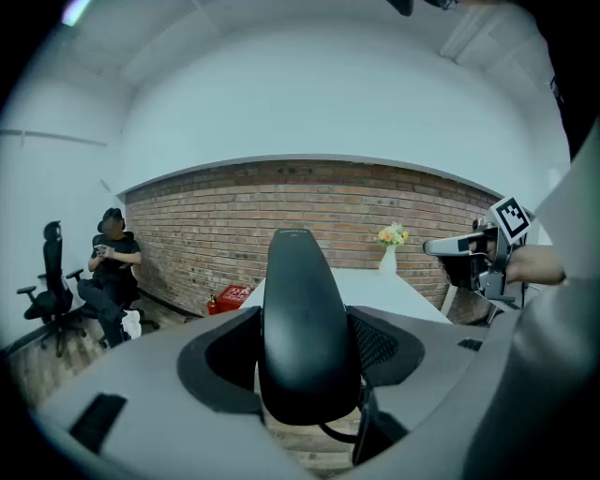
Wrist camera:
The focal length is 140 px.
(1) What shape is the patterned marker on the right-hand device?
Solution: The marker is square.
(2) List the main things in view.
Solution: Brick wall, table, flower vase, gripper, office chair, seated person, fire extinguisher
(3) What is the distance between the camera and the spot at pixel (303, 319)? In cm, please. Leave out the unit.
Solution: 7.6
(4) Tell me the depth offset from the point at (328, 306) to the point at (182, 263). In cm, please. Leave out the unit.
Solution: 98.1
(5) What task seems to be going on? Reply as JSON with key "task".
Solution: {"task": "holding up a gripper device near a table with a vase of flowers"}
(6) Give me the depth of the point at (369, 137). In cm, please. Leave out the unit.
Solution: 62.5
